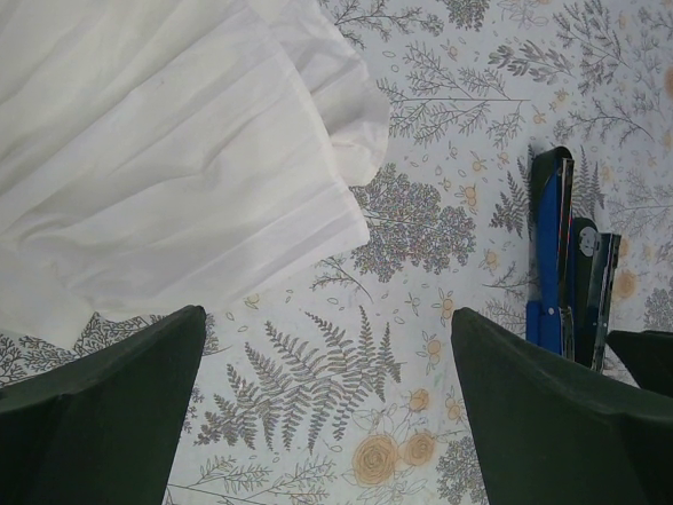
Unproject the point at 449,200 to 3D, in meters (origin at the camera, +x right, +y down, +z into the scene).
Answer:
(0.093, -0.042, 0.366)

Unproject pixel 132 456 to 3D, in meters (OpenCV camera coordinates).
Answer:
(-0.045, 0.045, 0.097)

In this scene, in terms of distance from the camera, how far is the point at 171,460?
0.388ft

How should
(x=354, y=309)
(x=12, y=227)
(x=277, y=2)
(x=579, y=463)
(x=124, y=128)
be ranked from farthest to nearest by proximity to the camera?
(x=354, y=309), (x=277, y=2), (x=124, y=128), (x=12, y=227), (x=579, y=463)

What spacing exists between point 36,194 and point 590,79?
18.97 inches

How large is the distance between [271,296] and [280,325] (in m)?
0.022

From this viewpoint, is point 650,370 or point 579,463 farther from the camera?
point 650,370

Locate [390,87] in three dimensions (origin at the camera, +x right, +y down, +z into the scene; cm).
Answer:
(4.2, -12.7, 34.3)

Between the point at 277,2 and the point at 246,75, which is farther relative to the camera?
the point at 277,2

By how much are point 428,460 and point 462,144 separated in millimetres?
262

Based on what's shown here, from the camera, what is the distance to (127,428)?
95 millimetres

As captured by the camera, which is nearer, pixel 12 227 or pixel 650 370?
pixel 12 227

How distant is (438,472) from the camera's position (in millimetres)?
363

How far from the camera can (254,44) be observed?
0.245m

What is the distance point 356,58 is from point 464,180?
0.132 m

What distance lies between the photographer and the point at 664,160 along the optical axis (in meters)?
0.495

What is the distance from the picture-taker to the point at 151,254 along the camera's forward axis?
242mm

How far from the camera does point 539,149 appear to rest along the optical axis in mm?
411

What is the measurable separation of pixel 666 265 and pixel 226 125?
0.508 m

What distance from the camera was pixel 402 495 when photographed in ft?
1.141

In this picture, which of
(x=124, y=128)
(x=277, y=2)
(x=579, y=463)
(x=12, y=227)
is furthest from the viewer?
(x=277, y=2)

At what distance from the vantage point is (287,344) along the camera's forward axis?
0.308 meters

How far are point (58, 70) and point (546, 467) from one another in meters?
0.265
